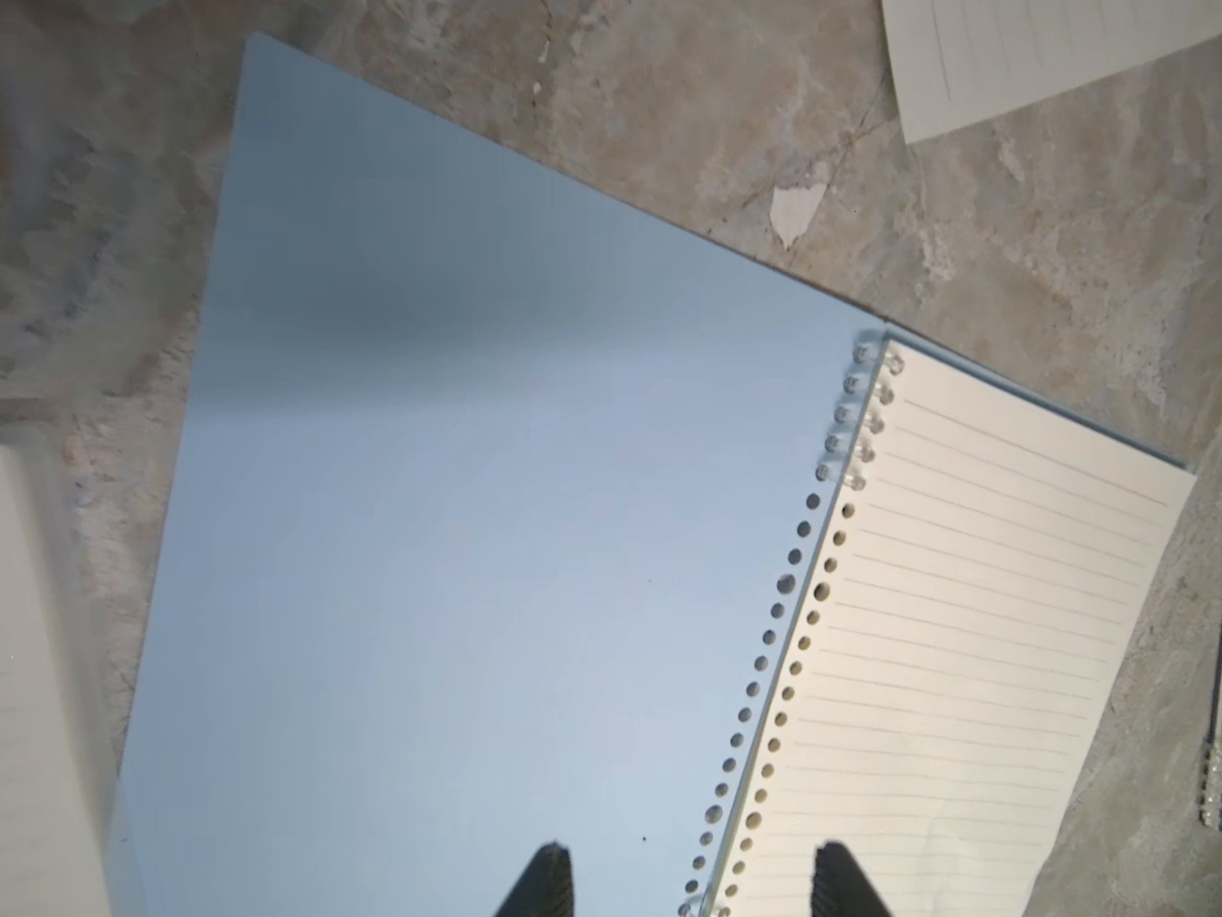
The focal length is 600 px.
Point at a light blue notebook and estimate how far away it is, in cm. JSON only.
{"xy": [446, 535], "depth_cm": 17.4}
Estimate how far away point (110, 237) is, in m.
0.14
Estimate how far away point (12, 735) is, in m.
0.15
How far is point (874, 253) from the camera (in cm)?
19.7
